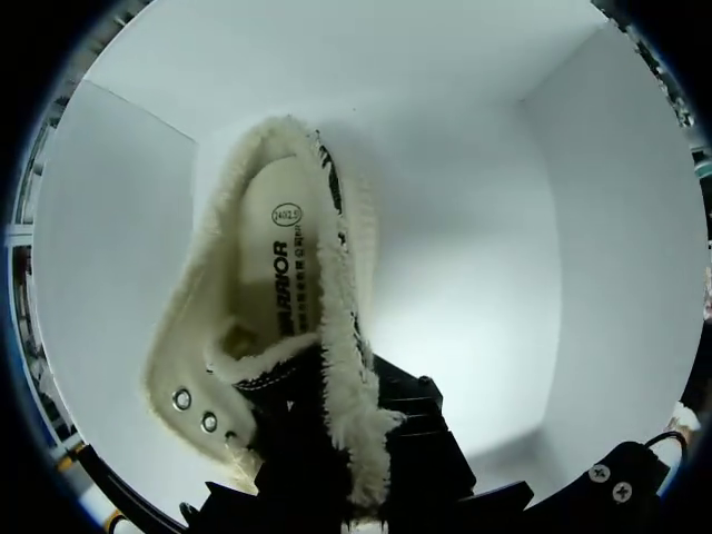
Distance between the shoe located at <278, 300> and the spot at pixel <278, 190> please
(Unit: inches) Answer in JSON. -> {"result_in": 2.0}
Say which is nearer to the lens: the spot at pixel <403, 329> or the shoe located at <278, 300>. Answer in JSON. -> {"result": "shoe located at <278, 300>"}
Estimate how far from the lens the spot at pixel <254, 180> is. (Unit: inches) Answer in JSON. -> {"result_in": 4.1}
